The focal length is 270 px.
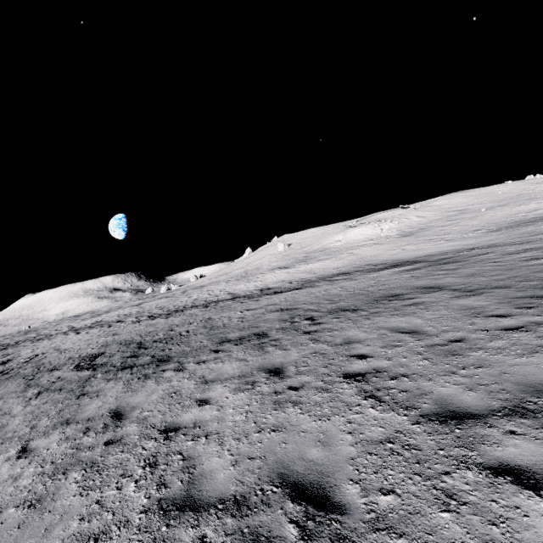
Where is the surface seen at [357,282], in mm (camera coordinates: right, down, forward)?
(6190, 762, 19516)

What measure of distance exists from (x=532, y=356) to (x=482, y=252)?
17.5 meters

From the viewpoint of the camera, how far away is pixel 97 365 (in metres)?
13.2

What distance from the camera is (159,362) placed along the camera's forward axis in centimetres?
1108

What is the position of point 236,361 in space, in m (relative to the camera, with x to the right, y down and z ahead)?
(-1.17, 2.97, 9.02)

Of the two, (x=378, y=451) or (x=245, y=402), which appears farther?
(x=245, y=402)

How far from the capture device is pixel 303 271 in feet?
121

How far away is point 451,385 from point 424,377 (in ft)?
1.69

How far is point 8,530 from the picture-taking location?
4.02 meters

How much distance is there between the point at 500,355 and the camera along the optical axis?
5.52m

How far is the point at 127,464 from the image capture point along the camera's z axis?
16.1 ft

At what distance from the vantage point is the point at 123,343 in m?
17.8

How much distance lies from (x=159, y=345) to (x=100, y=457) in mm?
9353

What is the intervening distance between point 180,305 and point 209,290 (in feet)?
30.5

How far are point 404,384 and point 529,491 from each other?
2492 millimetres

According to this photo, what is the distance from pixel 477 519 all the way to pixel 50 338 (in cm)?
4439

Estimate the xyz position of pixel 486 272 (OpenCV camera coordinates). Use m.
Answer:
(10.19, 0.06, 12.87)

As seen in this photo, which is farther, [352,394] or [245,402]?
[245,402]

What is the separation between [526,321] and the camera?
6730 millimetres

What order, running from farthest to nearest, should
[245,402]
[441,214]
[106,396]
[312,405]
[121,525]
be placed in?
[441,214], [106,396], [245,402], [312,405], [121,525]

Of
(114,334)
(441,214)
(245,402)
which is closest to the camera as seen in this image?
(245,402)

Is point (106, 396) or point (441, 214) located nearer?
point (106, 396)

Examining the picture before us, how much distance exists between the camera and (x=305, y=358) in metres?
7.82
